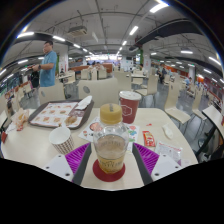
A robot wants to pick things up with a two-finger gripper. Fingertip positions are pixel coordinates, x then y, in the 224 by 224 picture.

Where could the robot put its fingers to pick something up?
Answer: [[52, 147], [73, 136]]

